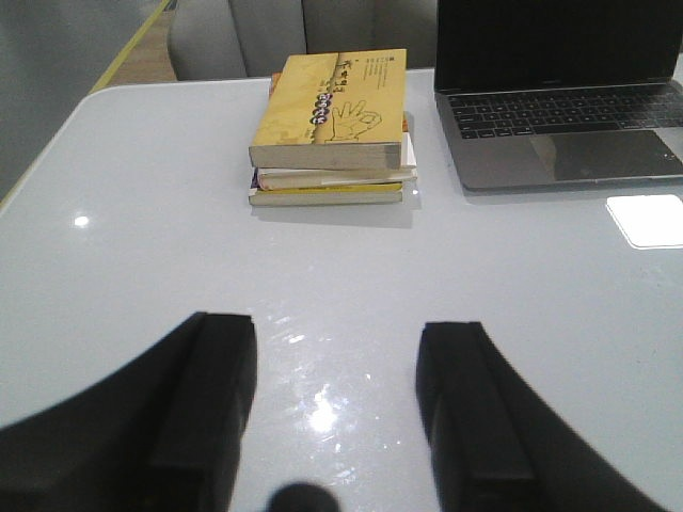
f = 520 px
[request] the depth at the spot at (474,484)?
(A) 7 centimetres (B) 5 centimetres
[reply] A
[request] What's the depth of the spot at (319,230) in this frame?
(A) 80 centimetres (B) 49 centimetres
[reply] B
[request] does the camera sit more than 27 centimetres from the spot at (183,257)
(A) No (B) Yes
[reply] B
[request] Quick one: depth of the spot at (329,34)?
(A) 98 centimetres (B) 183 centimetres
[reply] A
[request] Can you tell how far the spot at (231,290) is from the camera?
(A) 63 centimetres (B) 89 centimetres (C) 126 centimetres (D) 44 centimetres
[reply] D
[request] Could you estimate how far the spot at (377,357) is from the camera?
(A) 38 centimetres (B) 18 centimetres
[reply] A
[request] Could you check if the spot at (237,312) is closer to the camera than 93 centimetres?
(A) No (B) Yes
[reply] B
